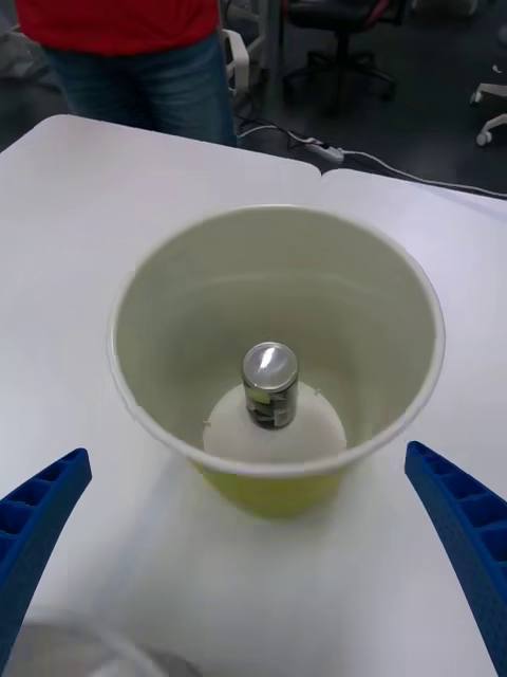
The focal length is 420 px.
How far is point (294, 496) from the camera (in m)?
0.403
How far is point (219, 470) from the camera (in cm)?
20.5
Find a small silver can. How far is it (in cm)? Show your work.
Location: (269, 377)
Edges: (244, 385), (297, 385)
Apparent span = 297 - 244 = 53 px
Physical span ≈ 4.6 cm
Distance = focal length * physical span / apparent span = 420 * 4.6 / 53 = 36.5 cm
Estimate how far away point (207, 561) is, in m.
0.384
